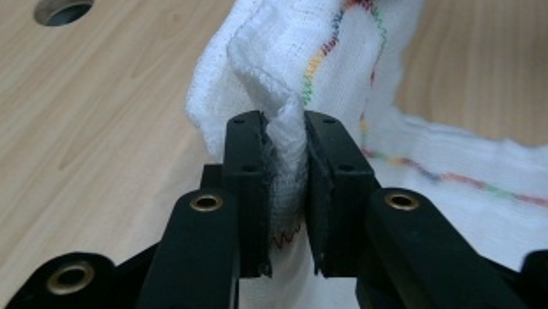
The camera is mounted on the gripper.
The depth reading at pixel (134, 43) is 27 cm.
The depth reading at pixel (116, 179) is 21 cm.
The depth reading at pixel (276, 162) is 9 cm.
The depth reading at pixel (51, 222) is 20 cm.
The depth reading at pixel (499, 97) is 23 cm.
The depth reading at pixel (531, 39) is 25 cm.
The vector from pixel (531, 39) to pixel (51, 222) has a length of 31 cm.
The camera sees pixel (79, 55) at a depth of 27 cm.
